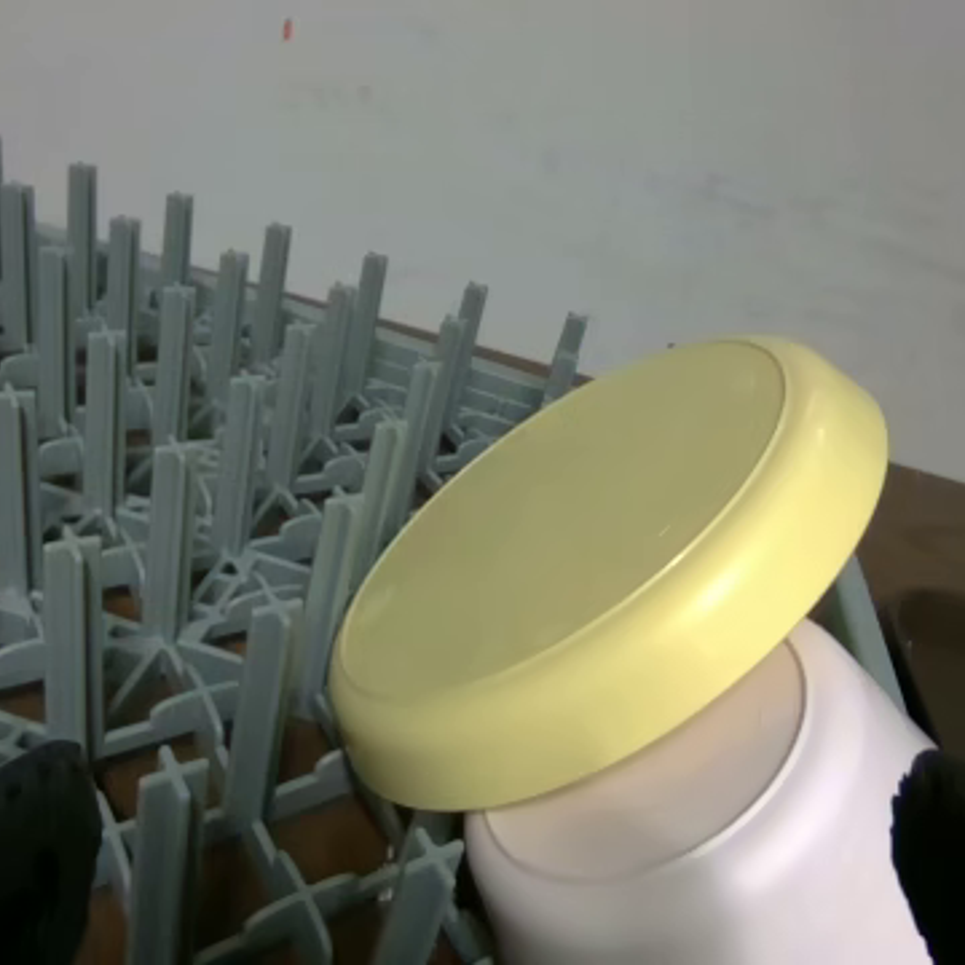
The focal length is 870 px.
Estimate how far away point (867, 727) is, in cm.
17.9
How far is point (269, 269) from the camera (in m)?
0.450
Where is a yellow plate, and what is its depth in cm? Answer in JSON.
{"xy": [628, 550], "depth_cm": 20.3}
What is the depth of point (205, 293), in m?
0.480
